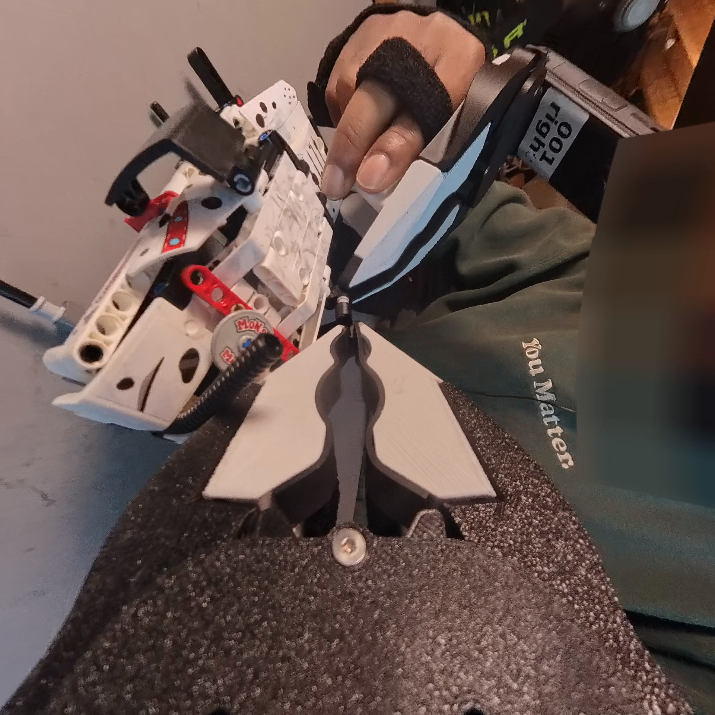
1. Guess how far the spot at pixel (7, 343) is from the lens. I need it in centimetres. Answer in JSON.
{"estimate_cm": 10.9}
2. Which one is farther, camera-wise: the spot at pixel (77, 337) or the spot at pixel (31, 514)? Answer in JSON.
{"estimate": "spot at pixel (31, 514)"}
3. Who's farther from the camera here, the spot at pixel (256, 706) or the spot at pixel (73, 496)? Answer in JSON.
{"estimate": "spot at pixel (73, 496)"}
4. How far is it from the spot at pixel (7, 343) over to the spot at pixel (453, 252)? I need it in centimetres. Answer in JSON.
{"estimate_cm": 42.8}
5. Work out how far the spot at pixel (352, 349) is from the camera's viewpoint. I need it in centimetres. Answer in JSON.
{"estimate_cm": 13.7}
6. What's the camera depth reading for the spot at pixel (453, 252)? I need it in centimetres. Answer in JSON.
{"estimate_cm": 41.7}
